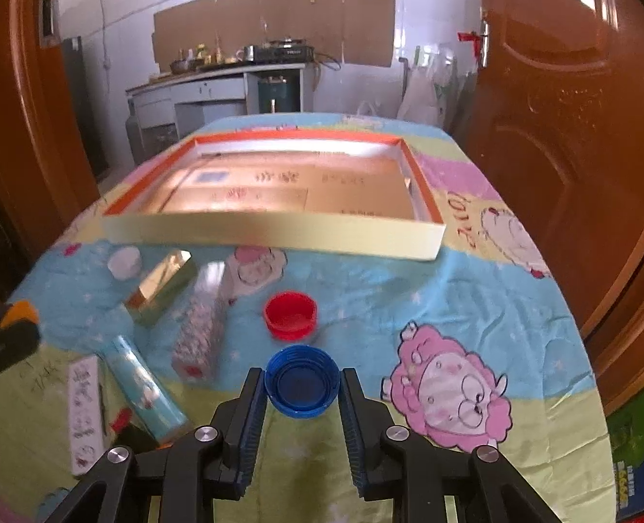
Query: Check: point 309,99 nearer than 330 cm to camera?
Result: Yes.
Query: I want to know how far point 156,250 is from the camera. Use centimeters. Number only.
Result: 23.1
Query: How far from the camera would you say point 247,405 is (centimeters)? Number only.
Result: 8.7
Query: Less than 300 cm from the camera: is that where point 397,81 is?
Result: Yes.
